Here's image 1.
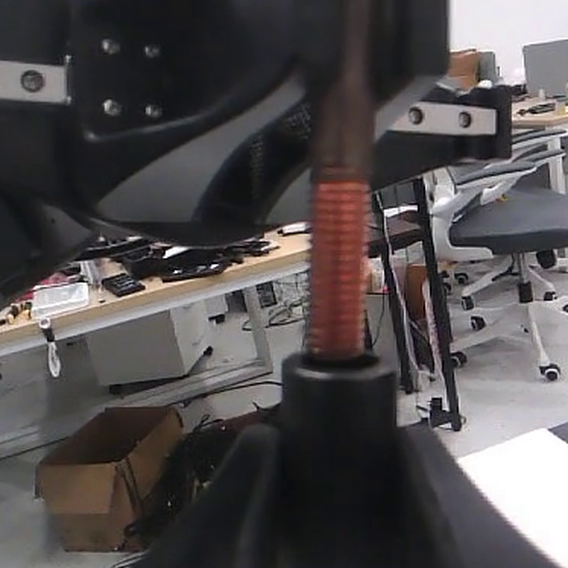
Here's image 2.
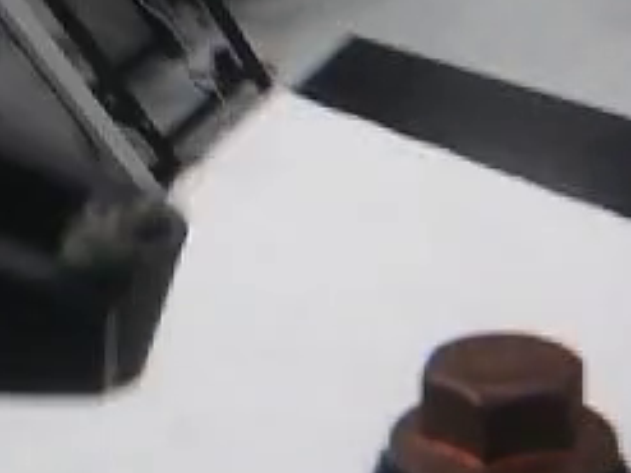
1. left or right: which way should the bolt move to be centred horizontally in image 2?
Left
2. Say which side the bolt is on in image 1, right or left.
Left
